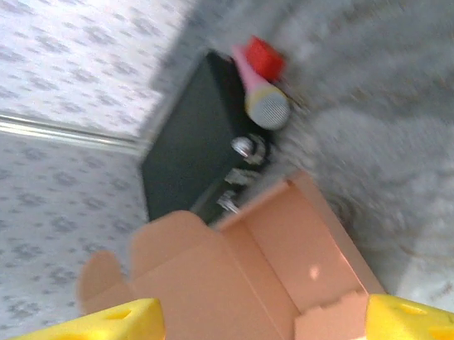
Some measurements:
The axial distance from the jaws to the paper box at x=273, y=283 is 20 cm.
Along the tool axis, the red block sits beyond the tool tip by 39 cm.
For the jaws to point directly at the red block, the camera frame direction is up.
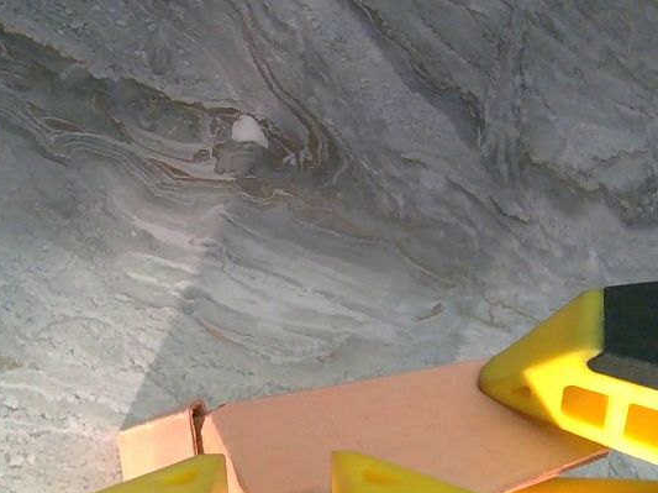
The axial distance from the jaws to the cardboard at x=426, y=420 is 3 cm.
